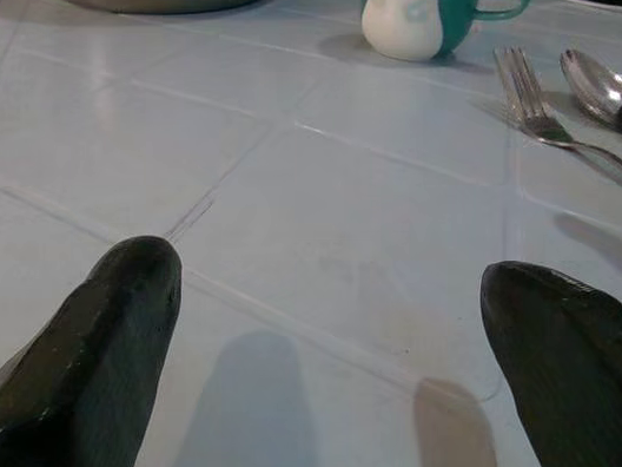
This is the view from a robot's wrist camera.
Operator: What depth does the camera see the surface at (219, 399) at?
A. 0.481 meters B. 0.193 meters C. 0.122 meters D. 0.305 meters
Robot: C
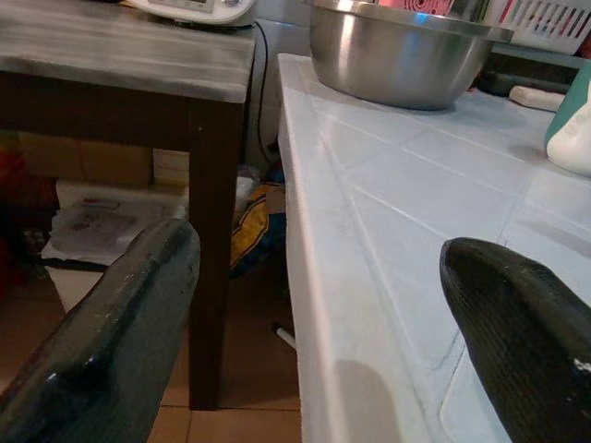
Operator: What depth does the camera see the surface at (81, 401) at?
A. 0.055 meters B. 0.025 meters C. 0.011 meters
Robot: A
